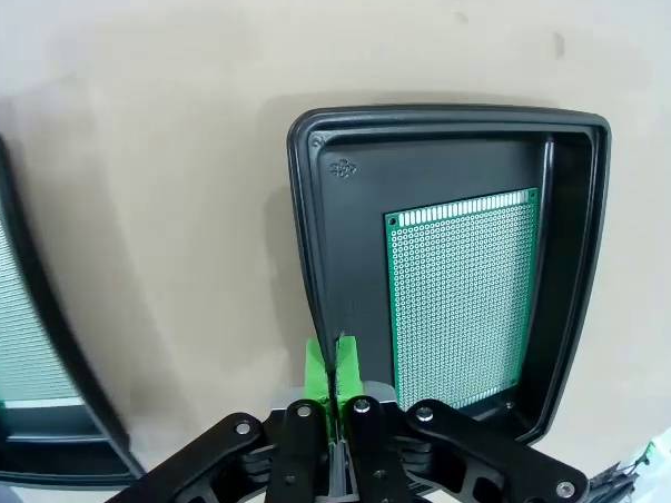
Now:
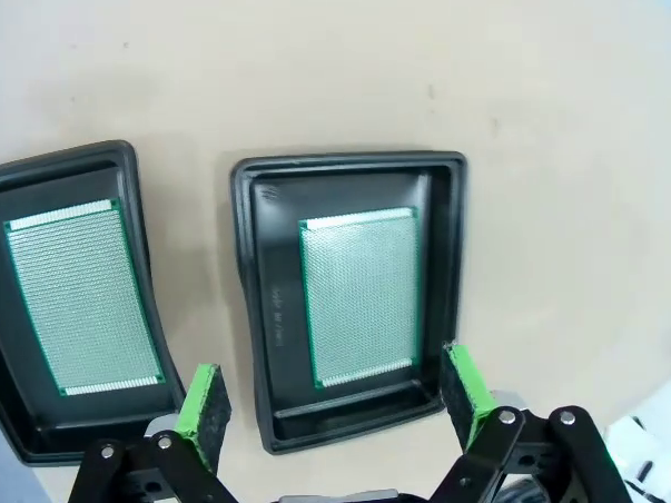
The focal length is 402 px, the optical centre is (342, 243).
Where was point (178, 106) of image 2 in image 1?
[65, 38]
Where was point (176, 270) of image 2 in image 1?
[86, 268]
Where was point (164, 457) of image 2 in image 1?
on the gripper
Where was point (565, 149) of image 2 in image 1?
[657, 89]
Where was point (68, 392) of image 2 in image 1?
[4, 405]
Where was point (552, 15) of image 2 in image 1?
out of view
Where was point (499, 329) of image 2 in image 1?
hidden
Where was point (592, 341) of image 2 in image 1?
[665, 340]
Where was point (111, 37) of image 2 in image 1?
out of view
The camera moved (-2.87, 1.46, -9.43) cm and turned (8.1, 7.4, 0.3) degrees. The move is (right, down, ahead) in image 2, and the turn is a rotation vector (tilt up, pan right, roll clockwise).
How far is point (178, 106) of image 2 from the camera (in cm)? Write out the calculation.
Same point in image 1: (65, 38)
Lens distortion: too large to triangulate
Depth by eye ~ 20.2 cm
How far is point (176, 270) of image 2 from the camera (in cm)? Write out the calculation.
Same point in image 1: (86, 268)
Lens distortion: too large to triangulate
Depth by eye ~ 22.2 cm
